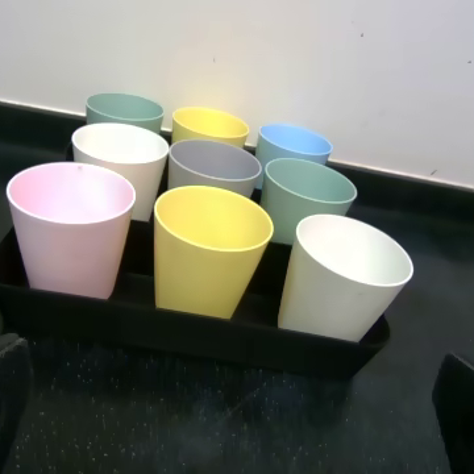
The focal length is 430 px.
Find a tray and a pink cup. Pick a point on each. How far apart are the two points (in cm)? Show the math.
Tray: at (128, 323), depth ≈ 26.9 cm
Pink cup: at (73, 231), depth ≈ 24.1 cm
Gap in the image plane ≈ 6.3 cm
Depth gap = 26.9 - 24.1 = 2.8 cm
Total distance = sqrt(gap in the image plane^2 + depth gap^2) = sqrt(6.3^2 + 2.8^2) = 6.9 cm
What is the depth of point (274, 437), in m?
0.250
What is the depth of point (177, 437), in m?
0.238
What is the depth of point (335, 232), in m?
0.290
